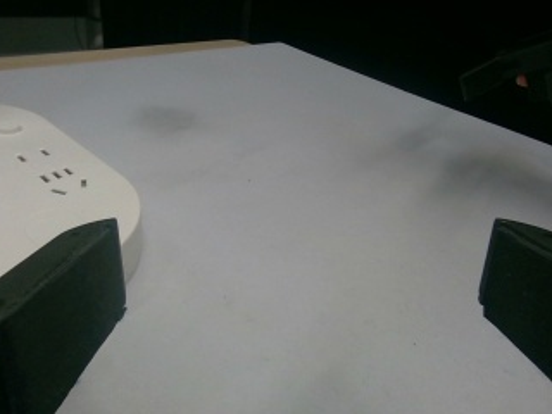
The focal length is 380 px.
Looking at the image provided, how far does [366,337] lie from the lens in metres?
0.195

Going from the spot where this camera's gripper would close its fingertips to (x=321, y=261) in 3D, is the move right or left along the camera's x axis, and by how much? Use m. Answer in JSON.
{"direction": "right", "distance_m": 0.021}

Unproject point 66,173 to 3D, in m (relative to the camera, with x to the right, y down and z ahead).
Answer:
(-0.115, -0.019, 0.203)

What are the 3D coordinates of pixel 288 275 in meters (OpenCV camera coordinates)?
(0.007, 0.040, 0.219)

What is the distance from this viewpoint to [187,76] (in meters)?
0.438

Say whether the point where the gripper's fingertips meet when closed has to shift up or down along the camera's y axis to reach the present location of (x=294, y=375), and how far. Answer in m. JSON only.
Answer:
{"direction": "down", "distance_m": 0.069}

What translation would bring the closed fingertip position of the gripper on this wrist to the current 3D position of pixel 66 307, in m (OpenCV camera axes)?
(-0.046, 0.011, -0.046)

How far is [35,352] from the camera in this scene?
6.0 cm

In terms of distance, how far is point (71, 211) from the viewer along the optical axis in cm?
17.9

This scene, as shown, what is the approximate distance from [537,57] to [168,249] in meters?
0.346

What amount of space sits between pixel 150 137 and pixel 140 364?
20.5 cm

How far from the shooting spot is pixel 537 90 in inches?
13.43

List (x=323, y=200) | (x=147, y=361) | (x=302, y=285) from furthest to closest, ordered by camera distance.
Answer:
(x=323, y=200) > (x=302, y=285) > (x=147, y=361)

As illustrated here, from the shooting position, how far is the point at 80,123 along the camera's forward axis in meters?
0.307

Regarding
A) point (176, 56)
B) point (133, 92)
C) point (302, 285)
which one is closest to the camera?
point (302, 285)

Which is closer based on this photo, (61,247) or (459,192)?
(61,247)

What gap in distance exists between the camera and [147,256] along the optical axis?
0.680 feet

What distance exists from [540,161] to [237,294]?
17.20 inches

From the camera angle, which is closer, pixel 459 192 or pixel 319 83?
pixel 459 192

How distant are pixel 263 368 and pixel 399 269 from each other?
0.386 feet

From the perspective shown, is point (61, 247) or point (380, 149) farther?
point (380, 149)

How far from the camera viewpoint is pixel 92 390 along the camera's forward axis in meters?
0.145

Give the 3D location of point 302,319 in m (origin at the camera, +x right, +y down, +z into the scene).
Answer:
(0.014, 0.059, 0.195)

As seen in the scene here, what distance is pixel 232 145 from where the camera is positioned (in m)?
0.328

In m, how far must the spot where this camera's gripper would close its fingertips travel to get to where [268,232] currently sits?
0.133

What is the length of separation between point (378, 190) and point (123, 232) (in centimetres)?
21.5
